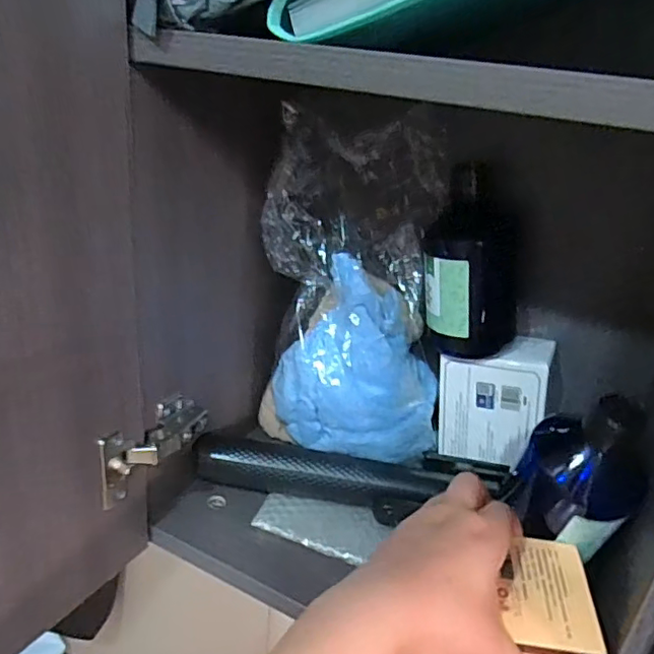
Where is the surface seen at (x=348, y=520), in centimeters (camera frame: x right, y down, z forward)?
(1.8, 16.3, 49.4)

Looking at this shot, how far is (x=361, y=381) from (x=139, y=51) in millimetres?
288

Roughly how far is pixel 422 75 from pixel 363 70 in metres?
0.029

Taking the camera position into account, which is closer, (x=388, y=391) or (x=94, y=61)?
(x=94, y=61)

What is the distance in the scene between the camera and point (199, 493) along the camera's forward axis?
520 mm

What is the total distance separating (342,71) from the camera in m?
0.277

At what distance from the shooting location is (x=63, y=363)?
347mm

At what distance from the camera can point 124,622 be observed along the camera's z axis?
41.04 inches

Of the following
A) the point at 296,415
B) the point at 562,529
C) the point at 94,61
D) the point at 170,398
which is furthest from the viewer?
the point at 296,415

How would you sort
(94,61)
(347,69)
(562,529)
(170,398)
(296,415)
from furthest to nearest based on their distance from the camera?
(296,415)
(170,398)
(562,529)
(94,61)
(347,69)

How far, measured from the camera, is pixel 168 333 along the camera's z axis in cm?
44.1

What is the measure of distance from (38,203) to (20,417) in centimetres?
12.2

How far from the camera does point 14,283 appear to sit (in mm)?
302

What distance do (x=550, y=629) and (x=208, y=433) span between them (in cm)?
31.1

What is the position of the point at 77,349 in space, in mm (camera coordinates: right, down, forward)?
(-151, 14, 354)

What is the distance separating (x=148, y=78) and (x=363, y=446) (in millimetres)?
329

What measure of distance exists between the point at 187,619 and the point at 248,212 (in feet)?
2.752

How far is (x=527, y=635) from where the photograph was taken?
33.7 cm

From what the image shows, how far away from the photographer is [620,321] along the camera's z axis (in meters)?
0.485

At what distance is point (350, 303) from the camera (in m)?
0.477

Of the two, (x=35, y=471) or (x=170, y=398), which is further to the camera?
(x=170, y=398)

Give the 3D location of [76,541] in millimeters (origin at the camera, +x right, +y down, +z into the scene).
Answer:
(-174, 149, 406)
